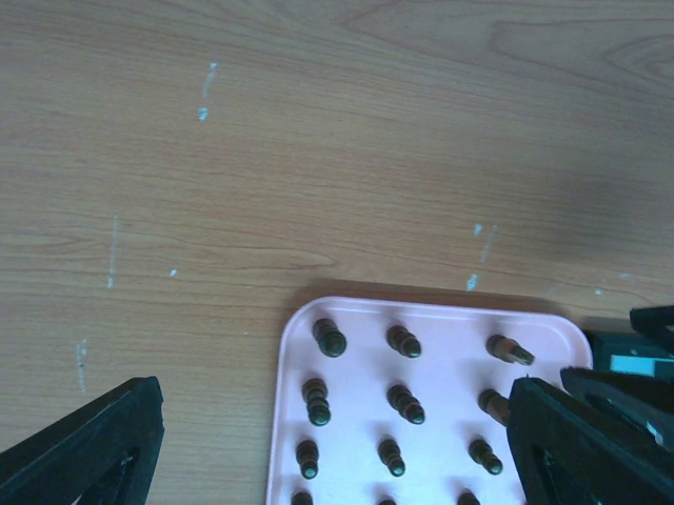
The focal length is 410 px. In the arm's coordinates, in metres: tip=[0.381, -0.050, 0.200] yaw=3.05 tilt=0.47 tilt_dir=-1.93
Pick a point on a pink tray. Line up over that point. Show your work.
Pink tray: pixel (455, 368)
Going straight down, the gripper lands at: (300, 314)
Offset right in the picture ≈ 0.109 m
Offset up in the picture ≈ -0.041 m
Picture right, in the arm's axes = (cos(yaw), sin(yaw)) = (cos(3.05), sin(3.05)) = (-0.996, 0.091)
Picture up, in the arm's axes = (-sin(yaw), cos(yaw)) = (-0.091, -0.996)
Move = offset right * picture right + offset up * picture up = 0.109 * (-0.996, 0.091) + (-0.041) * (-0.091, -0.996) = (-0.105, 0.051) m
New position = tip + move = (0.381, -0.050) + (-0.105, 0.051) = (0.276, 0.001) m
Length of the move = sqrt((-0.105)^2 + 0.051^2) = 0.117 m
Lined up before the move (within 0.02 m)? 0.117 >= 0.02, so no
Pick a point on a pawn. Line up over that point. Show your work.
Pawn: pixel (398, 395)
Going straight down, the gripper lands at: (300, 314)
Offset right in the picture ≈ 0.065 m
Offset up in the picture ≈ -0.055 m
Picture right, in the arm's axes = (cos(yaw), sin(yaw)) = (cos(3.05), sin(3.05)) = (-0.996, 0.091)
Picture up, in the arm's axes = (-sin(yaw), cos(yaw)) = (-0.091, -0.996)
Move = offset right * picture right + offset up * picture up = 0.065 * (-0.996, 0.091) + (-0.055) * (-0.091, -0.996) = (-0.060, 0.061) m
New position = tip + move = (0.381, -0.050) + (-0.060, 0.061) = (0.321, 0.011) m
Length of the move = sqrt((-0.060)^2 + 0.061^2) = 0.086 m
Lined up before the move (within 0.02 m)? 0.086 >= 0.02, so no
